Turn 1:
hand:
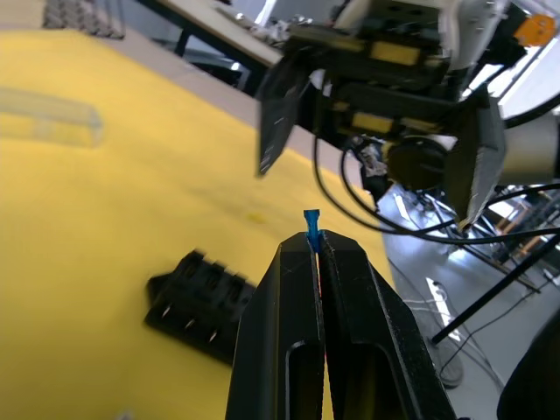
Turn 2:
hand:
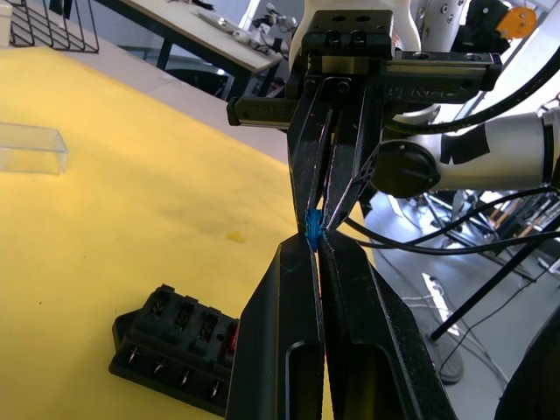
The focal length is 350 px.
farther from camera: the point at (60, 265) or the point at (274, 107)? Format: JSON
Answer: {"value": "point at (60, 265)"}
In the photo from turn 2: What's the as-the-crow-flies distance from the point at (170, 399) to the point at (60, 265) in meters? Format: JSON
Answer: {"value_m": 0.108}
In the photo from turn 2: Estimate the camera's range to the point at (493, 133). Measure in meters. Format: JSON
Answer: {"value_m": 0.298}
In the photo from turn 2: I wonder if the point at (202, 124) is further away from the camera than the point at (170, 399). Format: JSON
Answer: {"value": true}
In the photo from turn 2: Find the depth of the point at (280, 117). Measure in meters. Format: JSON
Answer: {"value_m": 0.171}
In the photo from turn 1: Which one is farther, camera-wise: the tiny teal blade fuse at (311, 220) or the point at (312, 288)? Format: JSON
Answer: {"value": "tiny teal blade fuse at (311, 220)"}
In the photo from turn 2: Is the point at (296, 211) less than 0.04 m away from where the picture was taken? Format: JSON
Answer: {"value": false}
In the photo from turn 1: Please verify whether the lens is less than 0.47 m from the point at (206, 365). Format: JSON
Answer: {"value": true}
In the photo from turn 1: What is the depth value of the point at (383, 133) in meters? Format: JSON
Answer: {"value_m": 0.174}
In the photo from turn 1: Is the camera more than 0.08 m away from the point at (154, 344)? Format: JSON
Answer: {"value": true}
